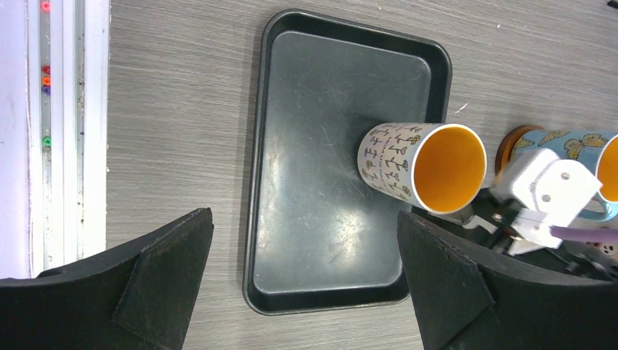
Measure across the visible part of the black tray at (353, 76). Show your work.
Physical size ≈ 34.3 cm
Edge pixels: (335, 308), (359, 24)
Apparent size = √((359 − 335)² + (308 − 24)²) = 285 px
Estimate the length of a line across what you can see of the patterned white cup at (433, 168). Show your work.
Physical size ≈ 13.5 cm
Edge pixels: (358, 168), (485, 168)
Apparent size = 485 − 358 = 127 px
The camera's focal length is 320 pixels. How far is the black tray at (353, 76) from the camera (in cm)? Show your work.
Depth = focal length × physical size / apparent size = 320 × 34.3 / 285 = 38.5 cm
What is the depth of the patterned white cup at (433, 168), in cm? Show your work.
Depth = focal length × physical size / apparent size = 320 × 13.5 / 127 = 34.0 cm
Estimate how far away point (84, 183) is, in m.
0.32
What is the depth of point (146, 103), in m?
0.32
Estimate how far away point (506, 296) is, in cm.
6.8
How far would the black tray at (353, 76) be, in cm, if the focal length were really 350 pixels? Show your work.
Depth = focal length × physical size / apparent size = 350 × 34.3 / 285 = 42.1 cm
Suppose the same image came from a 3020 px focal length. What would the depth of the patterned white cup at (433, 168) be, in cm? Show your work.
Depth = focal length × physical size / apparent size = 3020 × 13.5 / 127 = 321.0 cm
